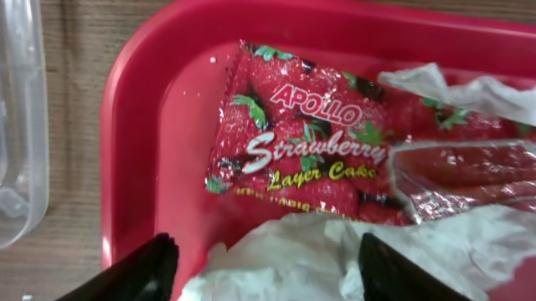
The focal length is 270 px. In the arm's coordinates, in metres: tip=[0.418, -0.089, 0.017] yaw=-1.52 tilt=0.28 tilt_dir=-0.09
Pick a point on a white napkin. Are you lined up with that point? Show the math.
White napkin: at (291, 262)
Spot straight below the gripper: (264, 230)
Error right in the picture ≈ 0.010 m
Error up in the picture ≈ -0.007 m
Picture right, in the arm's axes = (cos(yaw), sin(yaw)) = (cos(-1.52), sin(-1.52)) = (0.051, -0.999)
Picture up, in the arm's axes = (-sin(yaw), cos(yaw)) = (0.999, 0.051)
Move = error right × picture right + error up × picture up = 0.010 × (0.051, -0.999) + (-0.007) × (0.999, 0.051) = (-0.006, -0.010) m
New position = tip + move = (0.418, -0.089) + (-0.006, -0.010) = (0.412, -0.099) m
Length of the move = √((-0.006)² + (-0.010)²) = 0.012 m
Lined up (within 0.02 m)? 0.012 < 0.02, so yes
